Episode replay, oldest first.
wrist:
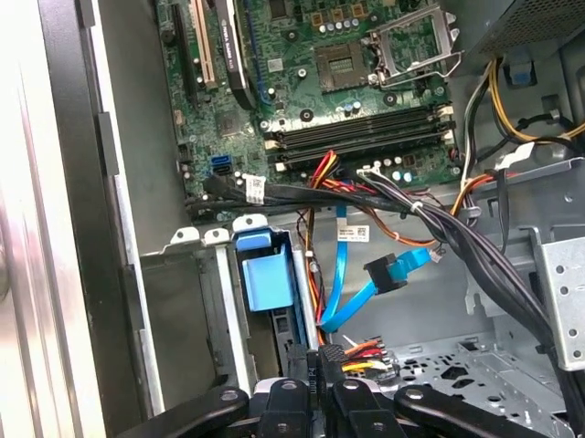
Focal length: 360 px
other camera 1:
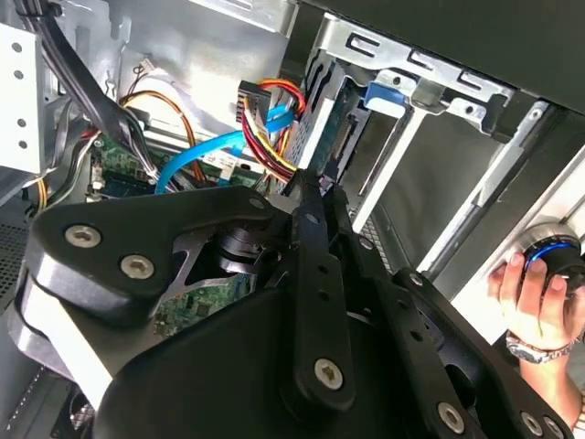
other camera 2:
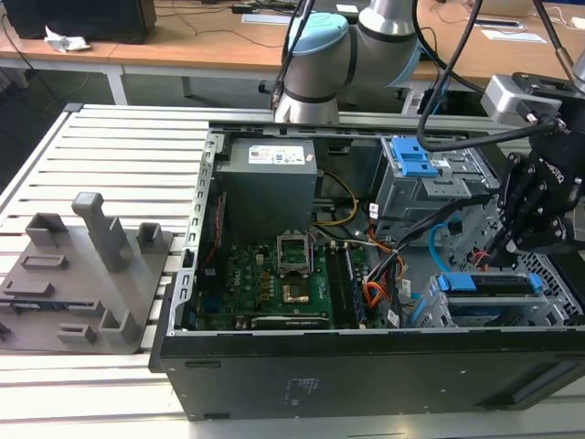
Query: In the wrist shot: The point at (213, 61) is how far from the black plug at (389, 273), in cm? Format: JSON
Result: {"result_cm": 24.2}
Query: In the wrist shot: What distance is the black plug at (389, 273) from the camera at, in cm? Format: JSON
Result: {"result_cm": 20.8}
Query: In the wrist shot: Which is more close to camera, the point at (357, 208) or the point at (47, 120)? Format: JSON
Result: {"result": "point at (357, 208)"}
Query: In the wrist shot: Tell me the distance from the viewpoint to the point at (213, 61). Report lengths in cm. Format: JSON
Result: {"result_cm": 32.1}
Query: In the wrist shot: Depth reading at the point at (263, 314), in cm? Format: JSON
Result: {"result_cm": 18.6}
